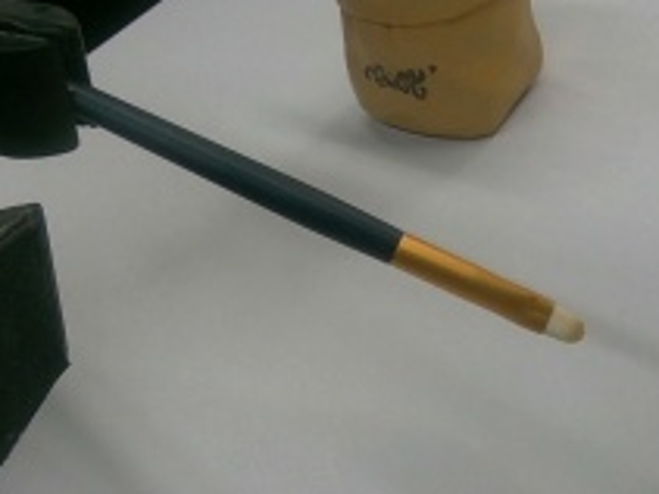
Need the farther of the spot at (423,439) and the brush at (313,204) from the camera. the spot at (423,439)
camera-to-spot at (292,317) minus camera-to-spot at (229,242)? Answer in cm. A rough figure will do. -4 centimeters
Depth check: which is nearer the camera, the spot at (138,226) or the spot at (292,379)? the spot at (292,379)
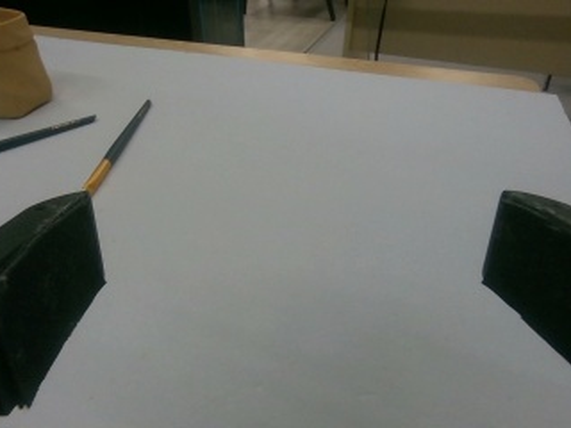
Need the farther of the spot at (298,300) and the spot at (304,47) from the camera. the spot at (304,47)
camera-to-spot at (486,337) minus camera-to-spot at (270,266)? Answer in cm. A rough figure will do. -3 centimeters
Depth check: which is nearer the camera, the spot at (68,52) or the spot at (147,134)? the spot at (147,134)
